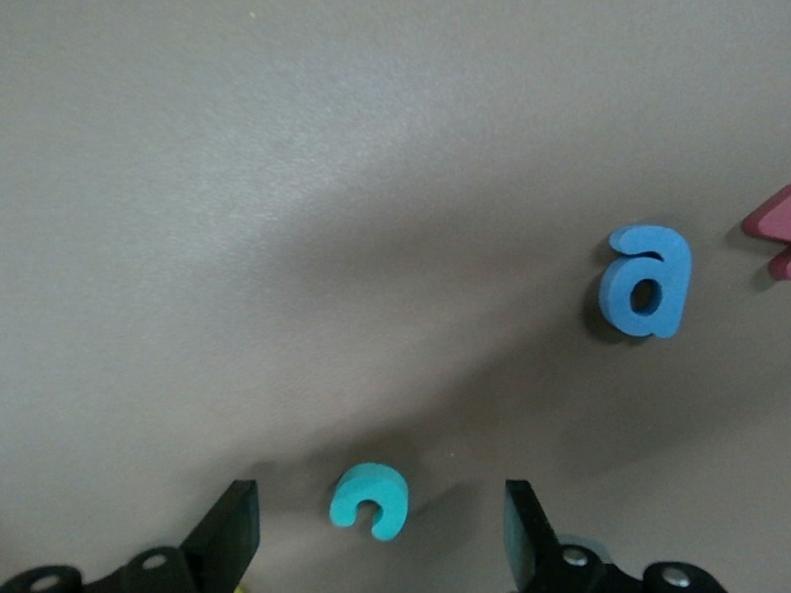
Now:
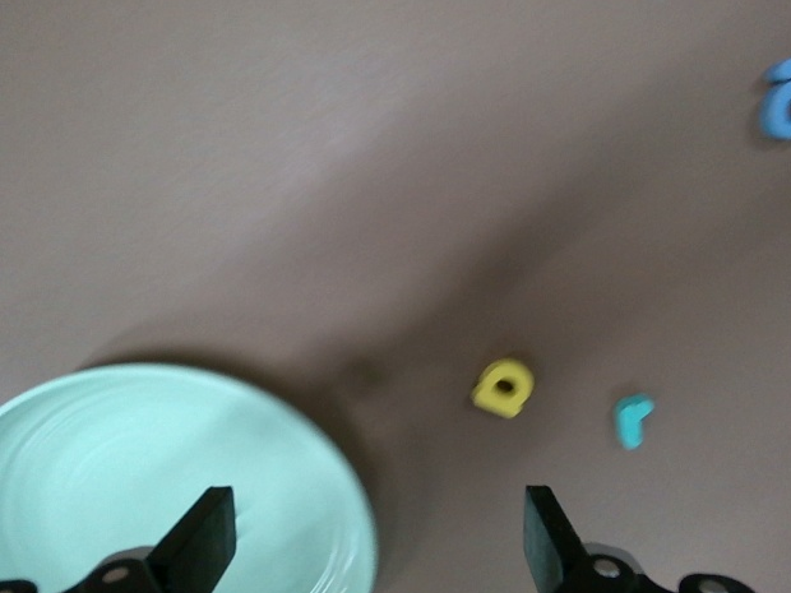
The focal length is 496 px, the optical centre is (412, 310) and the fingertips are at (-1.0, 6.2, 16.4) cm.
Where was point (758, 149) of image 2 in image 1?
[599, 339]
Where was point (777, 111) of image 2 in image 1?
[622, 294]
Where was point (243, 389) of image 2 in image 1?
out of view
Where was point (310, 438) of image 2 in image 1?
out of view
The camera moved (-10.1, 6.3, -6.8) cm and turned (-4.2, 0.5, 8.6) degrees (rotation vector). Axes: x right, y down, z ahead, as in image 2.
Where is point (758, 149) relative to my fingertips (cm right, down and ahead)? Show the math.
In image 1: (599, 339)
Lens distortion: small
With the camera's turn undone = (599, 339) rotated by (4.2, -0.5, -8.6) degrees = (594, 275)
Disparity in x = 594 - 758 = -164 px
Pixels from centre = 594 - 412 = 182 px
Depth = (focal length * move right - pixels from centre * move ahead) / disparity = (496 * (-10.1) - 182 * (-6.8)) / (-164) = (-5009.6 - (-1237.6)) / (-164) = -3772 / (-164) = 23.0 cm
Right of the camera: about 16.3 cm
Down from the camera: about -7.5 cm
From the fingertips = (right, down, depth) - fingertips = (16.3, -7.5, 23.0) - (-1.0, 6.2, 16.4) = (17.3, -13.7, 6.6) cm
If I closed now, would that point be between the fingertips? no
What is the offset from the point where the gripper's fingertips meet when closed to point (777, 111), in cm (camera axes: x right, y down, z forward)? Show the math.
In image 1: (622, 294)
Lens distortion: small
With the camera's turn undone = (622, 294) rotated by (4.2, -0.5, -8.6) degrees = (611, 227)
Disparity in x = 611 - 777 = -166 px
Pixels from centre = 611 - 412 = 199 px
Depth = (focal length * move right - pixels from centre * move ahead) / disparity = (496 * (-10.1) - 199 * (-6.8)) / (-166) = (-5009.6 - (-1353.2)) / (-166) = -3656.4 / (-166) = 22.0 cm
Right of the camera: about 16.4 cm
Down from the camera: about -8.9 cm
From the fingertips = (right, down, depth) - fingertips = (16.4, -8.9, 22.0) - (-1.0, 6.2, 16.4) = (17.4, -15.1, 5.6) cm
If I closed now, would that point be between the fingertips? no
